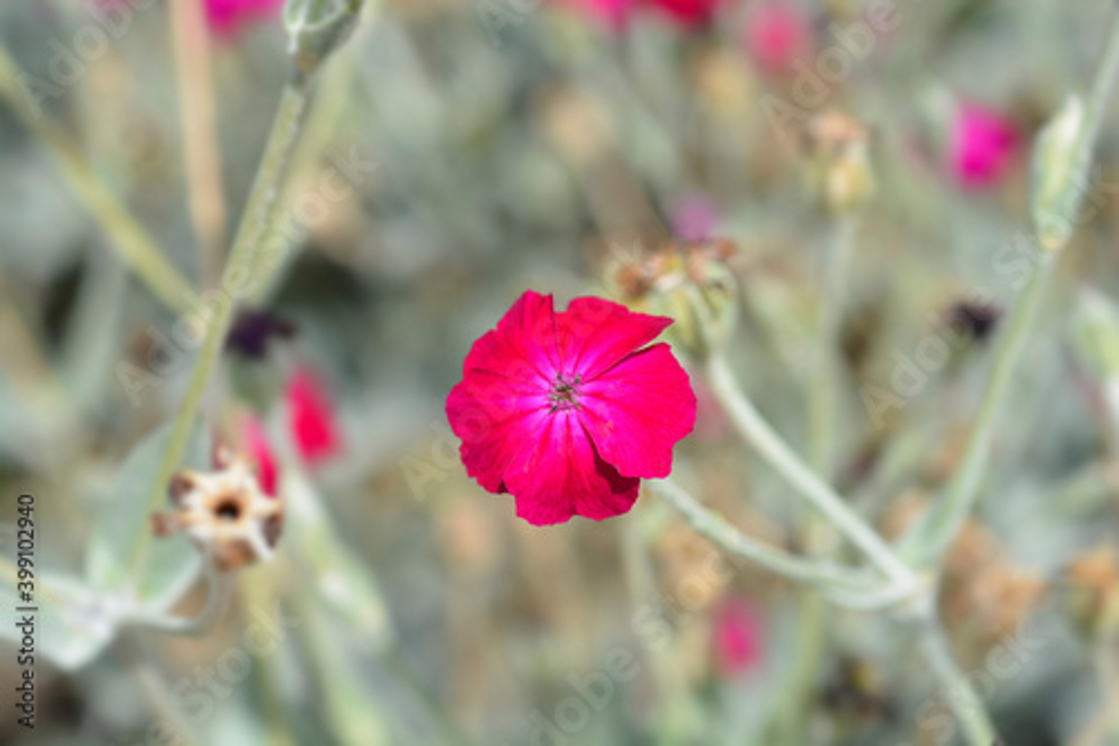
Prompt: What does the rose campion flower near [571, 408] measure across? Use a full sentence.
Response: Edge to edge, the rose campion flower near [571, 408] spans 3 centimetres.

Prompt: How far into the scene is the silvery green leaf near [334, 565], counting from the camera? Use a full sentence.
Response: The estimated depth of the silvery green leaf near [334, 565] from the camera is 28 centimetres.

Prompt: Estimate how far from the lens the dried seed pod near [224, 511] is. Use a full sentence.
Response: The depth at the dried seed pod near [224, 511] is 24 centimetres.

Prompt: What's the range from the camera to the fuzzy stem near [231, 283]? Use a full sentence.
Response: Seen from the camera, the fuzzy stem near [231, 283] lies at a depth of 22 centimetres.

